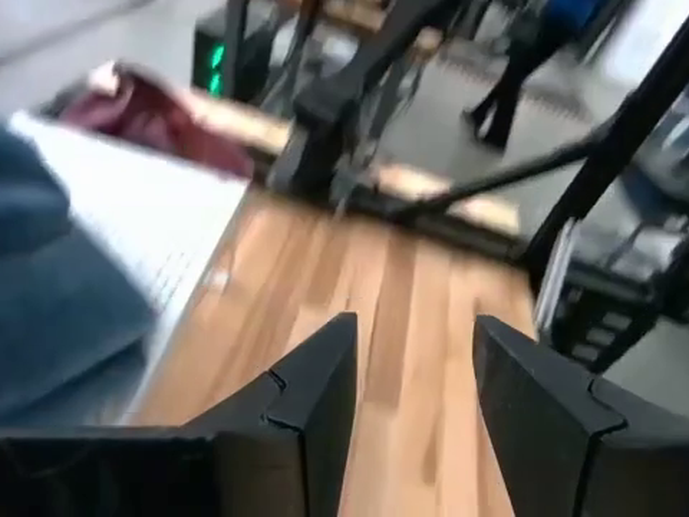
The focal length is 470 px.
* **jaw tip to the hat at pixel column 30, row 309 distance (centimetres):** 23.2
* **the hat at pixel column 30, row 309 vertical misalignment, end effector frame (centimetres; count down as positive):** 5.0
